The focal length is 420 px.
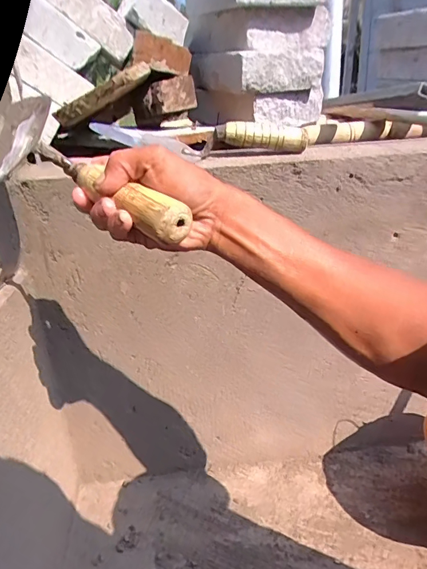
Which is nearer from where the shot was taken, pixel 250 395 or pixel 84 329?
pixel 84 329

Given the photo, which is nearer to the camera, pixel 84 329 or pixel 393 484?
pixel 84 329

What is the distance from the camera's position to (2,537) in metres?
0.578

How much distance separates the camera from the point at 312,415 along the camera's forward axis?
0.748 metres

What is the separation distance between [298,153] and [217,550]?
23.16 inches

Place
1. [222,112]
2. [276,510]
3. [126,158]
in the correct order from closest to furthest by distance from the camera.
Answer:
[126,158]
[276,510]
[222,112]

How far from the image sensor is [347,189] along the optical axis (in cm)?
58.4

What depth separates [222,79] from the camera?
2.619ft

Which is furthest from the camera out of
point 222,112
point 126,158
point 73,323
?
point 222,112

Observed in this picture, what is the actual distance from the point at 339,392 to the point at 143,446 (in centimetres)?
35.1

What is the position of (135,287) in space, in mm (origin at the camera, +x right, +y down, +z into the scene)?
(-112, 4, 599)

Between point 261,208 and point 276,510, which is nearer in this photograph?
point 261,208

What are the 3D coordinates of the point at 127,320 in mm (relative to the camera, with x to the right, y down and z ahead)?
(-127, 53, 618)

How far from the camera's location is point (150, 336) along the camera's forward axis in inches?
24.96

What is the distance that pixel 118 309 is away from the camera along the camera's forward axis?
23.98 inches

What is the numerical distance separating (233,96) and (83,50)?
0.293 meters

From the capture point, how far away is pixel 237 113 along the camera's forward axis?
84.0cm

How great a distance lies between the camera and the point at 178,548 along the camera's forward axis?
0.617m

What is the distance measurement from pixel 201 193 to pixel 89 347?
397 millimetres

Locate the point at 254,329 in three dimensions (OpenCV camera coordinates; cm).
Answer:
(6.6, 7.1, 66.1)

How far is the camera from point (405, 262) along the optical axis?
2.131 feet

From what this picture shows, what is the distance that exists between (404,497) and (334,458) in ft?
0.415

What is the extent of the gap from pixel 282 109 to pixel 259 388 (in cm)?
53.3
